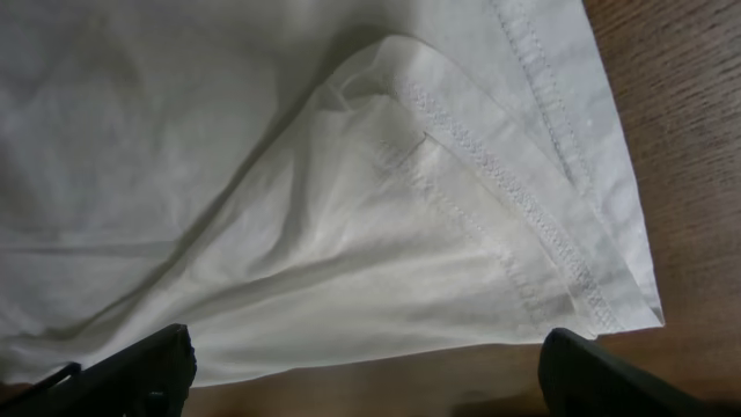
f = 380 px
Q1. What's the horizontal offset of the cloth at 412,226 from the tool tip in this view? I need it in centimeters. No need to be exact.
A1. 2 right

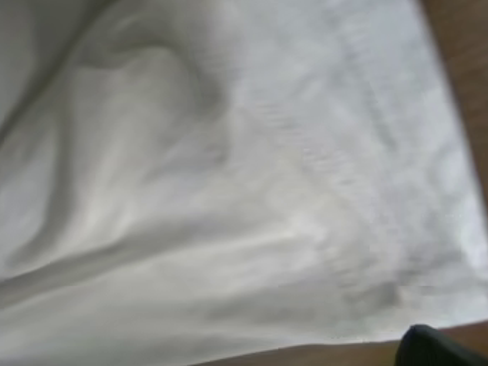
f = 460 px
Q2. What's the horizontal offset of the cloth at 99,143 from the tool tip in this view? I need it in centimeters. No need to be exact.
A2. 3 left

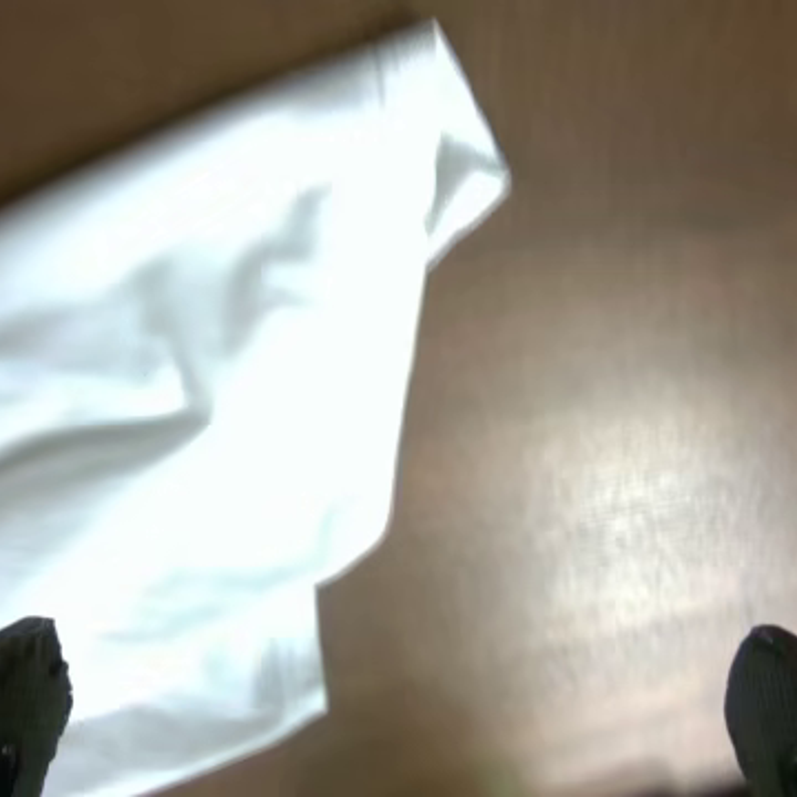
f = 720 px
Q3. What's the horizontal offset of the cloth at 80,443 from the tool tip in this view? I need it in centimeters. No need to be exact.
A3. 12 left

